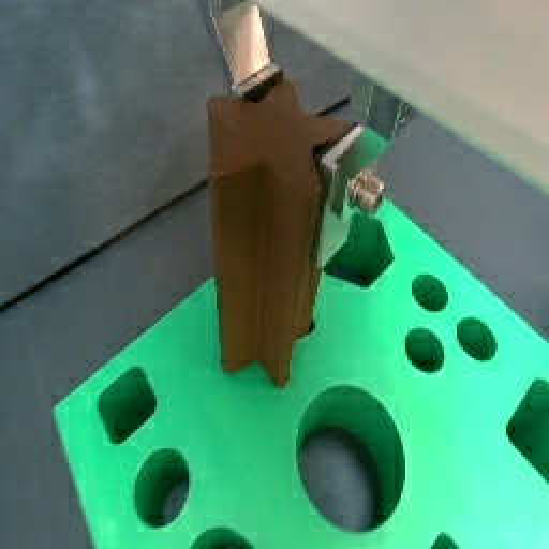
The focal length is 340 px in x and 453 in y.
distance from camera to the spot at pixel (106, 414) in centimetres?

Somewhere near 17.6 cm.

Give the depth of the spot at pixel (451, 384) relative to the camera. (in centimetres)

About 17.1 cm.

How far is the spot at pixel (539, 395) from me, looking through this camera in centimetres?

Its depth is about 17.7 cm.

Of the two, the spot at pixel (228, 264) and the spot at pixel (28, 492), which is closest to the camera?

It's the spot at pixel (228, 264).

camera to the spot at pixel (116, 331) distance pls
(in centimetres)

I'd estimate 25.3 cm.

